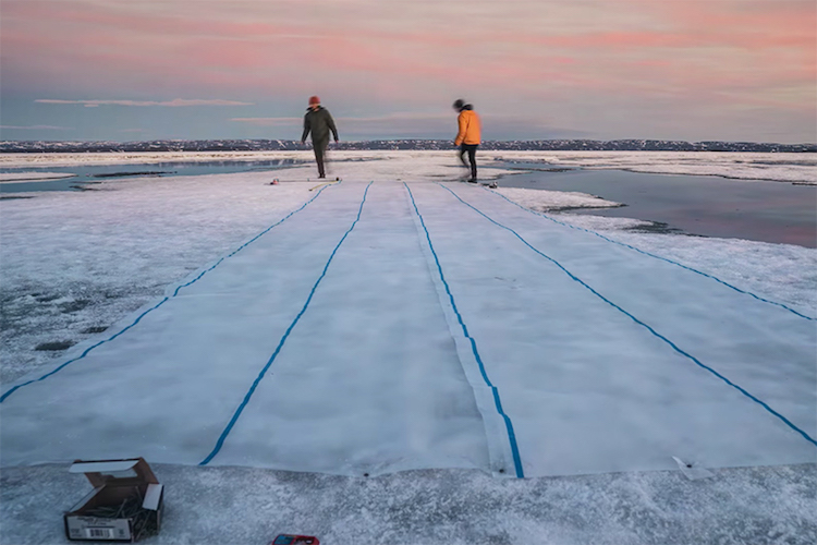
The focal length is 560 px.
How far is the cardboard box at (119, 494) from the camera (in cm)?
142.6
